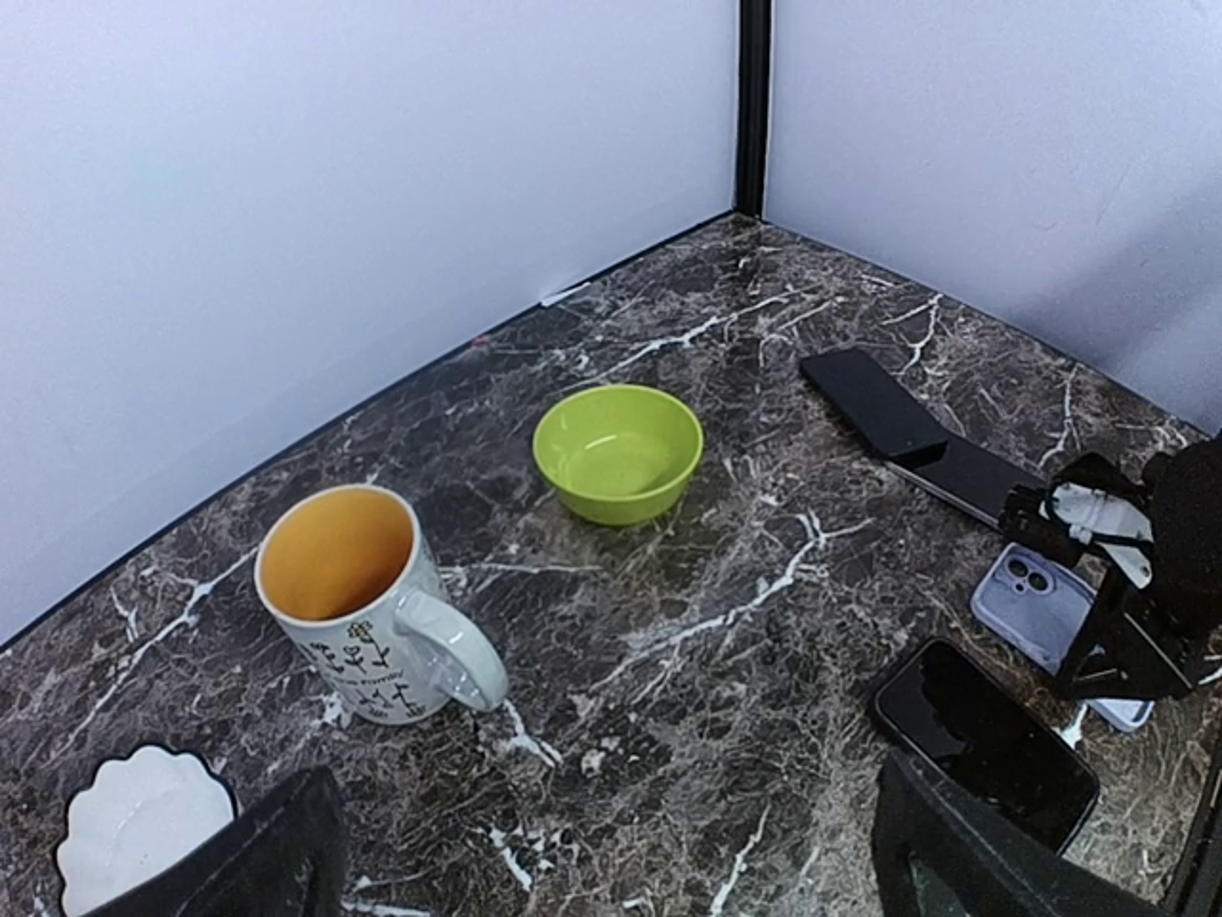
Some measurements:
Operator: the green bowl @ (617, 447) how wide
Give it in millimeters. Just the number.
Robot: 111
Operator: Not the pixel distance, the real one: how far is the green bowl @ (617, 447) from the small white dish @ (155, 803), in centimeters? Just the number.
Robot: 40.2
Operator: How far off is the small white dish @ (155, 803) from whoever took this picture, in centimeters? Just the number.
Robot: 29.6
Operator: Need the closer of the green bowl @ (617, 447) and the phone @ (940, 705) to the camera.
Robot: phone
